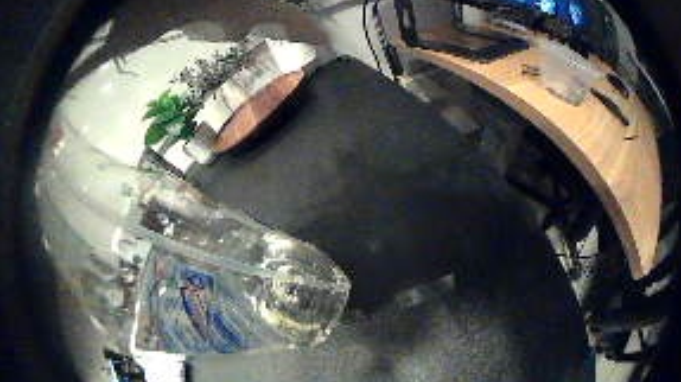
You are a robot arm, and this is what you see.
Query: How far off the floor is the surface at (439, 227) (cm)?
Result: 0.0
